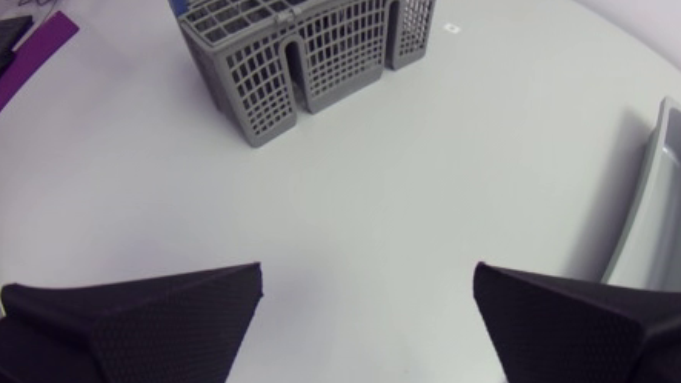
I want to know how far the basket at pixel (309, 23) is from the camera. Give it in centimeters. In camera coordinates, the basket at pixel (309, 23) has a depth of 23.3cm.
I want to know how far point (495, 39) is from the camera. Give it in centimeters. In camera coordinates, point (495, 39) has a depth of 36.9cm.
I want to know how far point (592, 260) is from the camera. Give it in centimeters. In camera coordinates, point (592, 260) has a depth of 23.4cm.
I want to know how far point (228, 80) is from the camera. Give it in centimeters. In camera coordinates, point (228, 80) has a depth of 22.9cm.
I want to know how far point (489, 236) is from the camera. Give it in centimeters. In camera coordinates, point (489, 236) has a depth of 25.4cm.
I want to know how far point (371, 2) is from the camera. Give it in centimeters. In camera coordinates, point (371, 2) has a depth of 24.8cm.
